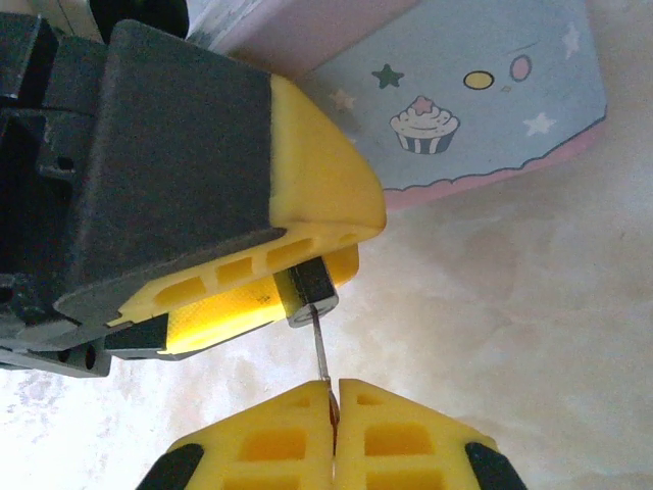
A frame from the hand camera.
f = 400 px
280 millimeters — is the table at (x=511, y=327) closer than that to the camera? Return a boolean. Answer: true
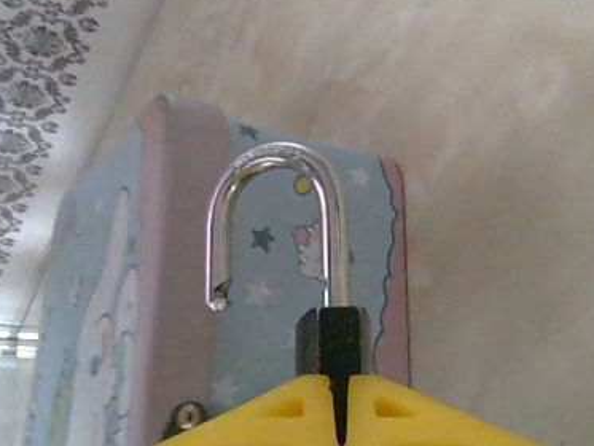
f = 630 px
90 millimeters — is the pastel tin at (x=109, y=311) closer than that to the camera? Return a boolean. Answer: false
